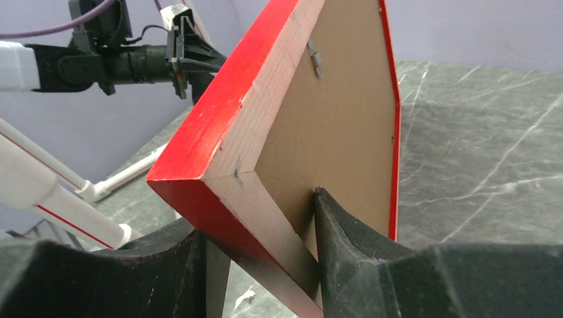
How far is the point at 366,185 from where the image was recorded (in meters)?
0.227

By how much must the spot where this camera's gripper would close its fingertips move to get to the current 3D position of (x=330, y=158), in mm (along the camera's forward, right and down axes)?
(7, 29, -18)

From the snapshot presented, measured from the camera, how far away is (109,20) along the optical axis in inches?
15.71

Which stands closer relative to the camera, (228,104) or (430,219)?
(228,104)

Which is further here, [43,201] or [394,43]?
[394,43]

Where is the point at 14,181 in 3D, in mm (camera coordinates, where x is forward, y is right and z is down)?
(193, -184, 16)

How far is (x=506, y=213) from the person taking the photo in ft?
1.178

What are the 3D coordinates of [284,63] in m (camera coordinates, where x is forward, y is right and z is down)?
(0.116, -0.001, -0.038)

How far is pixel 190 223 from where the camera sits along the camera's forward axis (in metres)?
0.091

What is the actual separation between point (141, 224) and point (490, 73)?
718 millimetres

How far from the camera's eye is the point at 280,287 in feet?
0.379

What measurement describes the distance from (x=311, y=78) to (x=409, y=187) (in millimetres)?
338

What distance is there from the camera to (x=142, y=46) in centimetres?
42.7

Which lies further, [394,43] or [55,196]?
[394,43]

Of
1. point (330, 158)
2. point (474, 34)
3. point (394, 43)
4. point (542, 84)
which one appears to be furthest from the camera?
point (394, 43)

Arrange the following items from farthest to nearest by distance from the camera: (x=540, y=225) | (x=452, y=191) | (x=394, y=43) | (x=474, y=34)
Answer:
(x=394, y=43) > (x=474, y=34) > (x=452, y=191) > (x=540, y=225)

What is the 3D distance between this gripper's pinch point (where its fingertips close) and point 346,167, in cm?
5.6

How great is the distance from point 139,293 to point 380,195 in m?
0.255

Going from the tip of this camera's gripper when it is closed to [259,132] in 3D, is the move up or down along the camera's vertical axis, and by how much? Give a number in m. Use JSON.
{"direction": "up", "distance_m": 0.027}

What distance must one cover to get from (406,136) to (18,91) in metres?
0.547

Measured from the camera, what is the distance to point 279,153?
106 millimetres

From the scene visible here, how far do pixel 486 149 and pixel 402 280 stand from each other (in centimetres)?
48.0

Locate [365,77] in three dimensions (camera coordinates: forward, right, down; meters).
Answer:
(0.255, 0.070, -0.071)

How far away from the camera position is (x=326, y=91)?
158 millimetres

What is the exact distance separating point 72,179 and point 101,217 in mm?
424

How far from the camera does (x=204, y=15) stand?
800 millimetres

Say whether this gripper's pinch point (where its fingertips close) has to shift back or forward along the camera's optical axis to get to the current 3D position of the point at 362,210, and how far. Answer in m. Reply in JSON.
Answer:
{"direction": "forward", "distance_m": 0.064}
